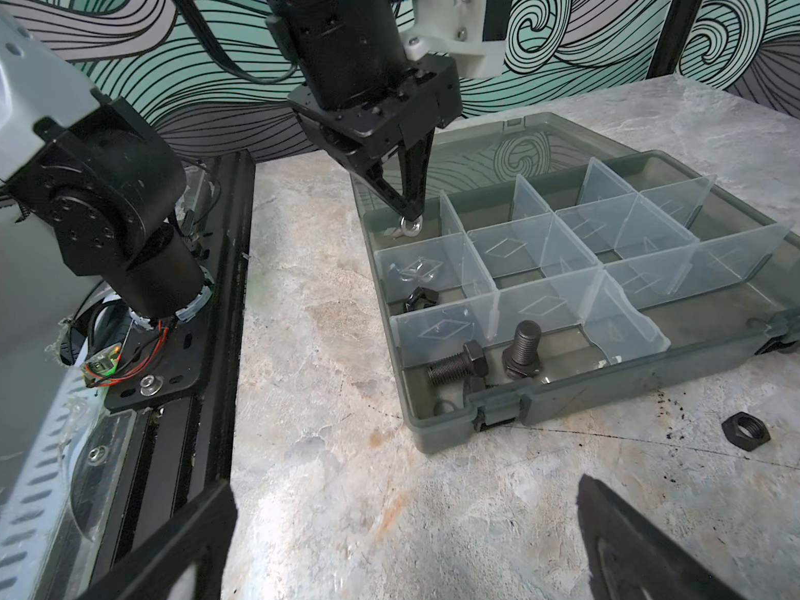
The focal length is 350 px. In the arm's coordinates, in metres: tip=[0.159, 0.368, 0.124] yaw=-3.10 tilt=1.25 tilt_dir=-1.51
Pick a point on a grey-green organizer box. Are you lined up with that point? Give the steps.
Grey-green organizer box: at (588, 393)
Spot straight below the gripper: (413, 577)
Gap right in the image ≈ 0.107 m
Gap up in the image ≈ 0.075 m
Image right, in the arm's axes = (cos(yaw), sin(yaw)) = (cos(-3.10), sin(-3.10)) = (-0.999, -0.042)
Image up, in the arm's axes = (-sin(yaw), cos(yaw)) = (0.042, -0.999)
Move = gap right × image right + gap up × image up = 0.107 × (-0.999, -0.042) + 0.075 × (0.042, -0.999) = (-0.104, -0.079) m
New position = tip + move = (0.159, 0.368) + (-0.104, -0.079) = (0.055, 0.289) m
Distance to move = √((-0.104)² + (-0.079)²) = 0.131 m
Lined up (within 0.02 m)? 0.131 ≥ 0.02, so no
